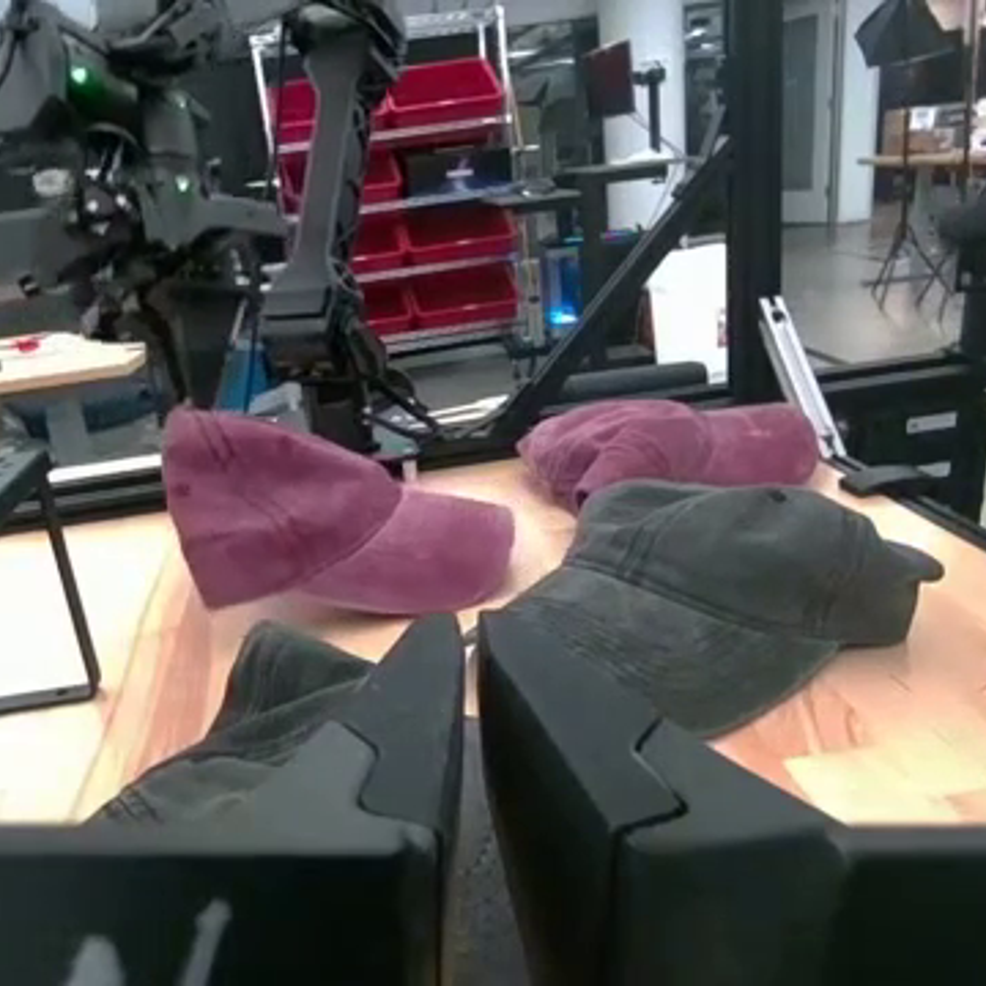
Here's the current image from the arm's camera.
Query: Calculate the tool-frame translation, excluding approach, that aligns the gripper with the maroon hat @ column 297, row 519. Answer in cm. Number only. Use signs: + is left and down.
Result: (6.8, 13.0)
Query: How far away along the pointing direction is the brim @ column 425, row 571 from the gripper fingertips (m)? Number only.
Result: 0.387
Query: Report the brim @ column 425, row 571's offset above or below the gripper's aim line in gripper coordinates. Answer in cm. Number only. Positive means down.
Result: 16.3
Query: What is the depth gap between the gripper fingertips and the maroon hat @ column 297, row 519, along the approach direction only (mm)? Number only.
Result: 386
